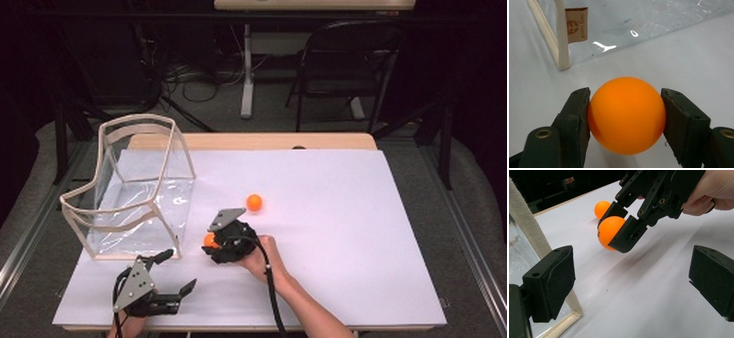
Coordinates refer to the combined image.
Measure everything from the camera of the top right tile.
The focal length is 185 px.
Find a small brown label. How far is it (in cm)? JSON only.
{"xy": [576, 25], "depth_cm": 14.0}
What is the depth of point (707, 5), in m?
0.227
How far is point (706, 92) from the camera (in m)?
0.164
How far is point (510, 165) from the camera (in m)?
0.063
